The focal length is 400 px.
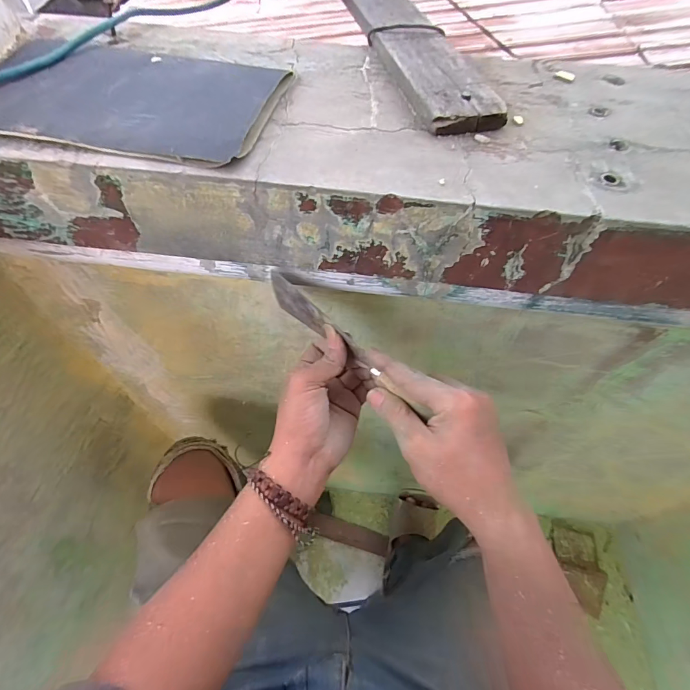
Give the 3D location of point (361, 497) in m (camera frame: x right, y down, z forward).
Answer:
(0.042, 0.393, 1.018)

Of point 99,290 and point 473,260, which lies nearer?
point 473,260

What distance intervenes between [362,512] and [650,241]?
2.987 ft

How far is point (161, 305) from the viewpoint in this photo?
451 mm

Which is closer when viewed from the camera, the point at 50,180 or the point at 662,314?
the point at 50,180

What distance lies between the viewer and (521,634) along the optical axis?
253mm

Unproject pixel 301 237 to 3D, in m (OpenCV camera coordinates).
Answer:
(-0.032, -0.079, 0.290)

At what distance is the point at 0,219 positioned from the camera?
1.024 ft

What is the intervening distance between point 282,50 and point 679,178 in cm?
33.9

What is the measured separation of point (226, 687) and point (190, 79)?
0.514 metres

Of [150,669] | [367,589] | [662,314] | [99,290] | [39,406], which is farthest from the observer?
[367,589]

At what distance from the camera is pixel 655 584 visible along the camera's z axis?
82.7 cm

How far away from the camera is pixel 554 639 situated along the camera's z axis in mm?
243

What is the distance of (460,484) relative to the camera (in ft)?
0.830

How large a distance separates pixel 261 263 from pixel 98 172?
0.399 feet

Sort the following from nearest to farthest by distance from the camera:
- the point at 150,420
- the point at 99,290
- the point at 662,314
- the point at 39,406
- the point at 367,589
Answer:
1. the point at 662,314
2. the point at 99,290
3. the point at 39,406
4. the point at 150,420
5. the point at 367,589

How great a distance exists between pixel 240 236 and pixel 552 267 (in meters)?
0.228

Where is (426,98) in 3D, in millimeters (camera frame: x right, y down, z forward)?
(60, -183, 294)

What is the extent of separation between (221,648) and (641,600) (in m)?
0.996

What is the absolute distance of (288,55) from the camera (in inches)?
14.03

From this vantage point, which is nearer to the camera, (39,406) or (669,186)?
(669,186)

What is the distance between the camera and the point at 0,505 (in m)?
0.455

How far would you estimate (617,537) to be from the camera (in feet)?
3.016
